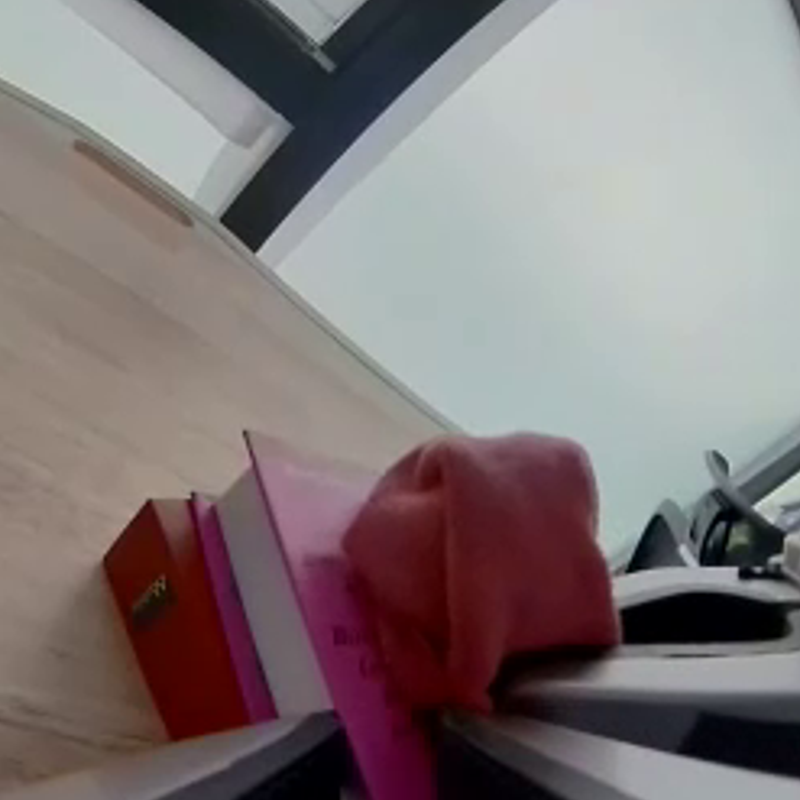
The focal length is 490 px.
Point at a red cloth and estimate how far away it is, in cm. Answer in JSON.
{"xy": [474, 555], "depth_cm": 10.2}
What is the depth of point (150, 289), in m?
0.27
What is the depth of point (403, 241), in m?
0.82
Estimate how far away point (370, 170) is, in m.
0.73
